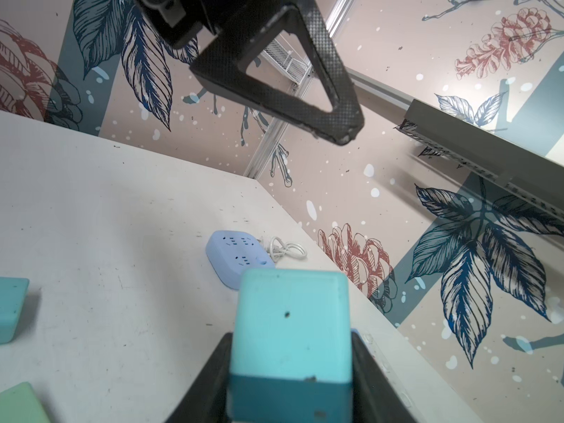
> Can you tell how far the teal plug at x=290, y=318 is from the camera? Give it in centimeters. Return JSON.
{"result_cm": 8.1}
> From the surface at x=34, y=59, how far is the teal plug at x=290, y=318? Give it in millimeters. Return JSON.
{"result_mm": 630}
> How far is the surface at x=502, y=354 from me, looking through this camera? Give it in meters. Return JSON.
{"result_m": 0.459}
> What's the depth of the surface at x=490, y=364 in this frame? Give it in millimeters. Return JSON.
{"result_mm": 468}
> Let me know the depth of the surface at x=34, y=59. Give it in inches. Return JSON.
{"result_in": 17.0}
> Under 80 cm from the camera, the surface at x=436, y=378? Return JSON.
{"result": true}
